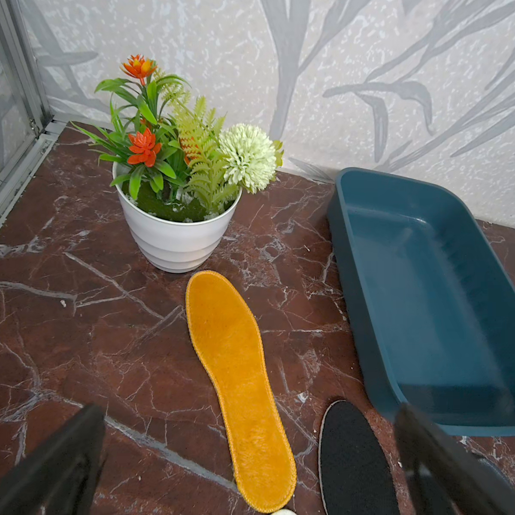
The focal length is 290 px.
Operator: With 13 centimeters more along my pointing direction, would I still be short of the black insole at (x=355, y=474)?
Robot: No
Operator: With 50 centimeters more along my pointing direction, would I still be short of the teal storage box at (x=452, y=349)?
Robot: No
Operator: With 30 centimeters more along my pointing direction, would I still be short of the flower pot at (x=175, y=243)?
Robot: No
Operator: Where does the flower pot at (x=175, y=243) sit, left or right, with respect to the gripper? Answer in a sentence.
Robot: To line up with the flower pot at (x=175, y=243), the gripper must shift left.
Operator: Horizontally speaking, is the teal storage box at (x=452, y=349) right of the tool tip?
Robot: Yes
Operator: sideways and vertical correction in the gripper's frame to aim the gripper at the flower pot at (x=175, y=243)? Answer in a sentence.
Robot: The alignment correction needed for the flower pot at (x=175, y=243) in gripper coordinates is 7.7 centimeters left and 3.2 centimeters down.
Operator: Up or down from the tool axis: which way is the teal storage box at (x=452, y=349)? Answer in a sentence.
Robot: To aim directly at the teal storage box at (x=452, y=349), the end effector must shift, in its own frame, down.
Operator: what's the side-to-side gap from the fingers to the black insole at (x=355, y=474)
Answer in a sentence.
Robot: For the fingers to line up with the black insole at (x=355, y=474), the hand should shift 10.4 centimeters right.
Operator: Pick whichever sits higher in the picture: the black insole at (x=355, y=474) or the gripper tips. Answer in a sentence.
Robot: In the picture, the gripper tips appear higher than the black insole at (x=355, y=474).
